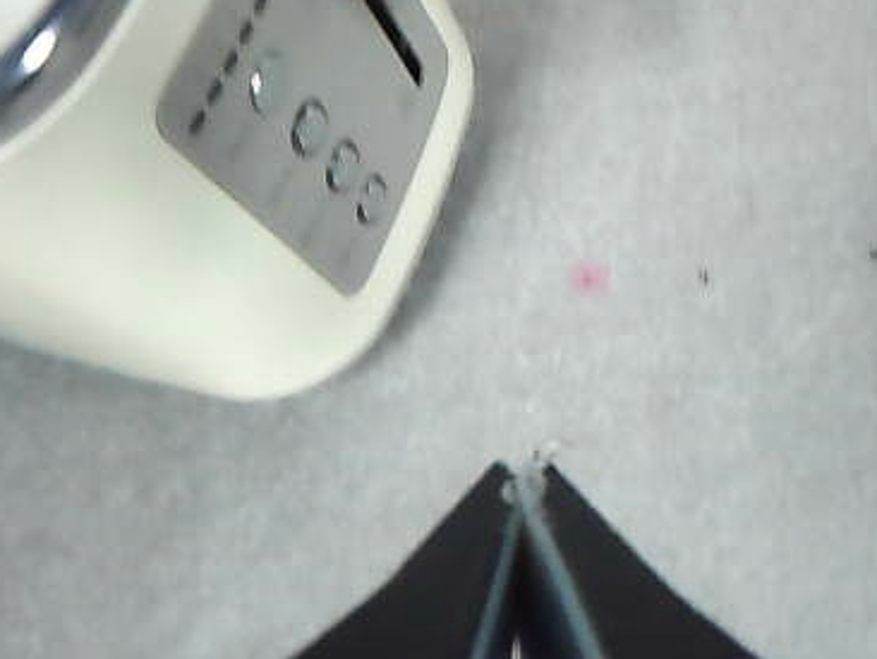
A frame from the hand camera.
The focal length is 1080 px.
### If the robot must leave behind whichever item appears nearer the top of the photo, which of the toaster @ (116, 56) or the button @ (343, 159) does it take?
The button

### If the button @ (343, 159) were pushed toward the right edge of the photo, would it get horizontally farther from the toaster @ (116, 56)?
Yes

### To have a horizontal scan of the image reach the toaster @ (116, 56) only after the button @ (343, 159), should it begin at the left or right edge?
Right

